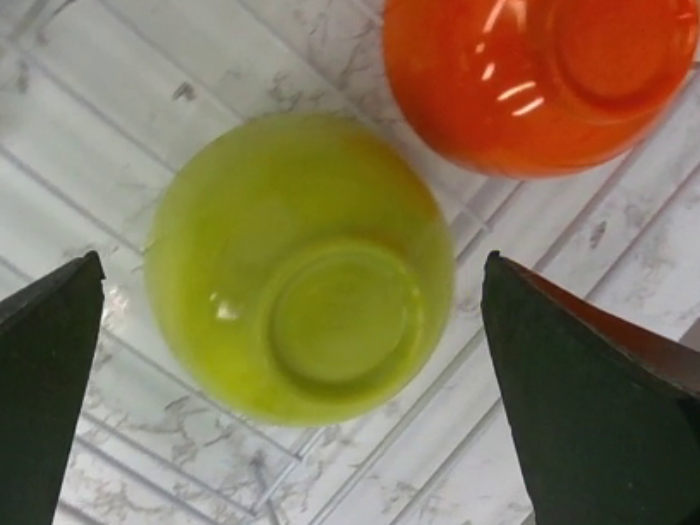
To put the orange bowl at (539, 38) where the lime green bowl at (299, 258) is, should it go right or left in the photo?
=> left
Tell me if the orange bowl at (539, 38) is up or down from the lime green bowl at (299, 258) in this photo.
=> up
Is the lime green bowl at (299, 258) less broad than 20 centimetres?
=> yes
